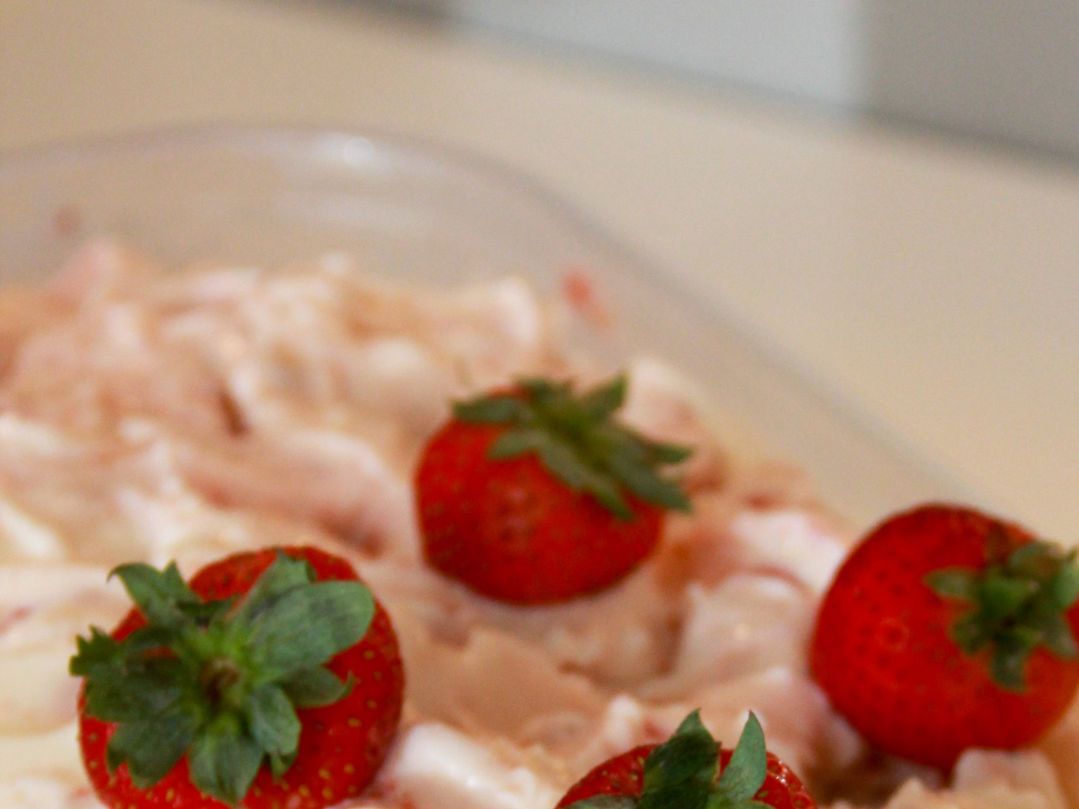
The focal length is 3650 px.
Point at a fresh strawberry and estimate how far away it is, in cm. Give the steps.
Pixel: (238, 698)
Edges: (84, 764), (388, 627)
Apparent size = sqrt((388 - 84)^2 + (764 - 627)^2) = 333 px
Physical size ≈ 3.2 cm
Depth = focal length * physical size / apparent size = 3650 * 3.2 / 333 = 35.1 cm
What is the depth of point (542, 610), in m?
0.417
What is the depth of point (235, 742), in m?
0.347
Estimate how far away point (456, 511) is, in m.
0.418
